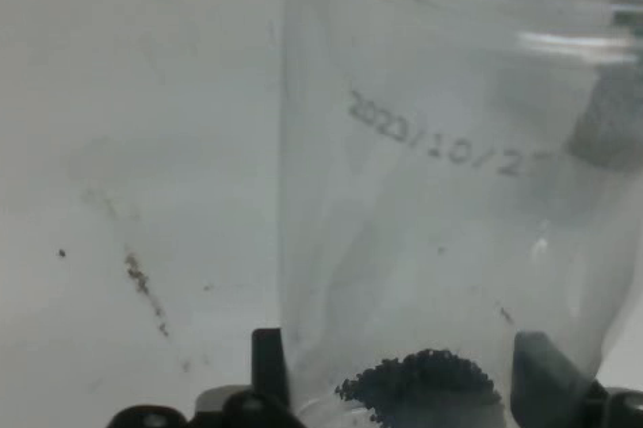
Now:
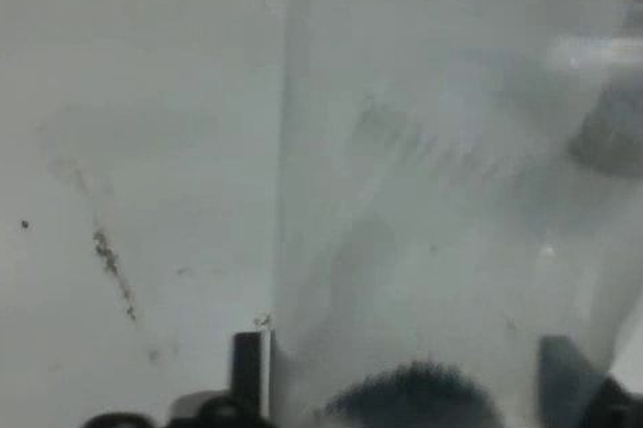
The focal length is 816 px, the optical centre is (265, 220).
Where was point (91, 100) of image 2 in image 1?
[115, 133]
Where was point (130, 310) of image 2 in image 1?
[162, 327]
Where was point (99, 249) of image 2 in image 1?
[131, 272]
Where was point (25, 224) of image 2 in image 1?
[61, 253]
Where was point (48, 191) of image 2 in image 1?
[80, 221]
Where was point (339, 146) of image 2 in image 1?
[346, 162]
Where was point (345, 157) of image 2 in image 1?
[352, 172]
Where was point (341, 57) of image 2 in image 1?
[345, 77]
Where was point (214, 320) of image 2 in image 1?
[238, 331]
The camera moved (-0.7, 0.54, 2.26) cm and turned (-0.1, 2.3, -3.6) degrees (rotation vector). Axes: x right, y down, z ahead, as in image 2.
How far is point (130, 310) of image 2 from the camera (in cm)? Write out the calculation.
Match in image 1: (162, 327)
Lens distortion: small
Without the rotation = (162, 327) rotated by (0.1, -2.3, 3.6) degrees = (122, 318)
Disparity in x = 122 - 130 = -8 px, too small to triangulate
Estimated depth ≈ 26.5 cm
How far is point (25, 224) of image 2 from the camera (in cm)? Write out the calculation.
Match in image 1: (61, 253)
Lens distortion: small
Without the rotation = (61, 253) rotated by (0.1, -2.3, 3.6) degrees = (24, 238)
Disparity in y = 238 - 224 = 14 px
Pixels from centre = 238 - 220 = 18 px
Depth = (focal length × move down - pixels from centre × move ahead) / disparity = (816 × 0.54 - 18 × 2.26) / 14 = (440.64 - 40.68) / 14 = 399.96 / 14 = 28.6 cm
